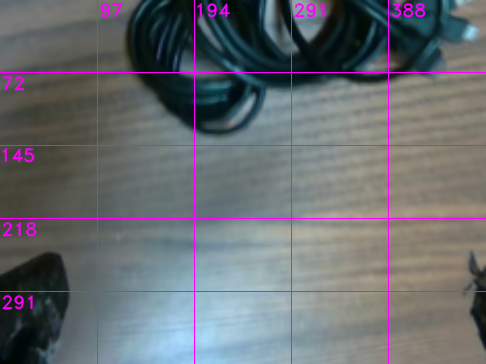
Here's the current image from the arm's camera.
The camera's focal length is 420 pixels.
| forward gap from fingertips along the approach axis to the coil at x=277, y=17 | 0.142 m |
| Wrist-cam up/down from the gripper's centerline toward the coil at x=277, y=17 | up |
